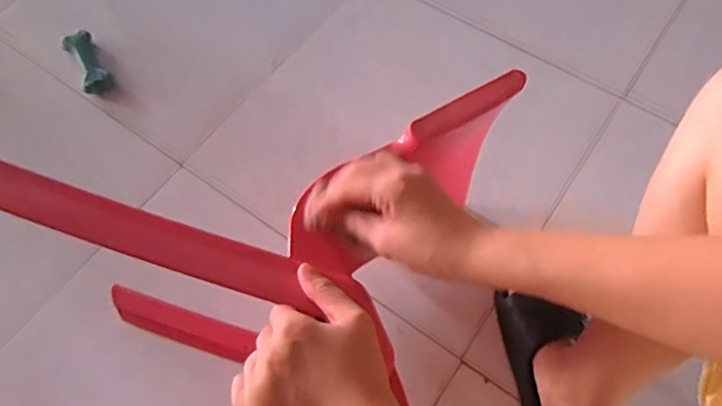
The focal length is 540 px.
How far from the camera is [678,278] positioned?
324 millimetres

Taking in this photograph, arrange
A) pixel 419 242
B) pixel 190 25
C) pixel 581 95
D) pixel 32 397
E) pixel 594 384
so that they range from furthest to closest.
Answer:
pixel 190 25 → pixel 581 95 → pixel 32 397 → pixel 594 384 → pixel 419 242

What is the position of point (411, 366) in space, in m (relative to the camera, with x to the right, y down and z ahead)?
(0.067, 0.218, 0.721)

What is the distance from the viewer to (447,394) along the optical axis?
71.2 cm

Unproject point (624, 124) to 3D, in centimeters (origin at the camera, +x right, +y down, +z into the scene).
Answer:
(42.8, -12.6, 87.7)

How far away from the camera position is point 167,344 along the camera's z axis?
29.05 inches

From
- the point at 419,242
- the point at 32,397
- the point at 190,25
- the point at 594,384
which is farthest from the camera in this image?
the point at 190,25

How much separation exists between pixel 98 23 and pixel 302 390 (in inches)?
37.00

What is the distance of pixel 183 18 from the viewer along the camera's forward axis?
1.03 metres

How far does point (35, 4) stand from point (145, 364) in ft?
2.49

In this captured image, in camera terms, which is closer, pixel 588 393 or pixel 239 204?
pixel 588 393

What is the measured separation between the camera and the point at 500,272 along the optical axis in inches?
14.71

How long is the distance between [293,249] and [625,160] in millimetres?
619

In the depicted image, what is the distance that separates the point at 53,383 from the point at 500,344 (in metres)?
0.59

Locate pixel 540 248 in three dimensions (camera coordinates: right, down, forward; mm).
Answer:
(122, 31, 368)

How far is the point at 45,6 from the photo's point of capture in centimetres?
104.3

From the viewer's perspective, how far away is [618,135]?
0.87 meters

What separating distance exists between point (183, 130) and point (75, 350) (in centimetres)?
37.1

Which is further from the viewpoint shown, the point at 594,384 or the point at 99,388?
the point at 99,388

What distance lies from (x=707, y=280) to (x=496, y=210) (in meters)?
0.50

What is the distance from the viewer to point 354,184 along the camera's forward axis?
1.400 feet

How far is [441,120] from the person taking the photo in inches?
20.26
